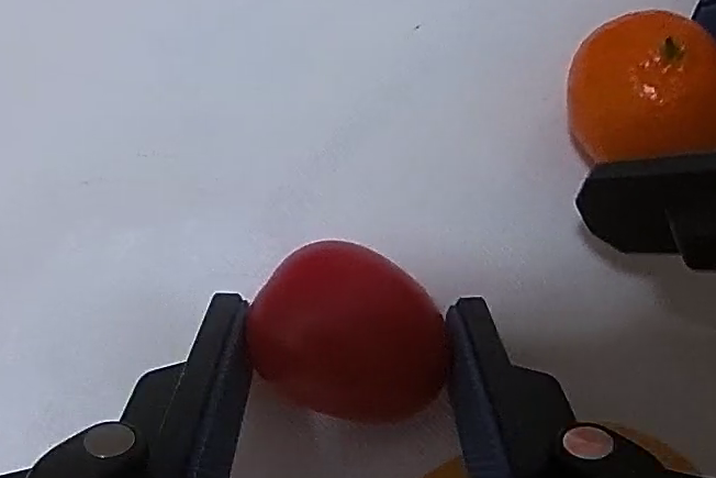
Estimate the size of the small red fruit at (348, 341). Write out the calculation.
True size ≈ 2.9 cm
Endpoints: (301, 404), (403, 271)
Apparent size = sqrt((403 - 301)^2 + (404 - 271)^2) = 168 px
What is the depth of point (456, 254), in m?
0.135
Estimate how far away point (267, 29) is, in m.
0.169
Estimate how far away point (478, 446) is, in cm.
8.9
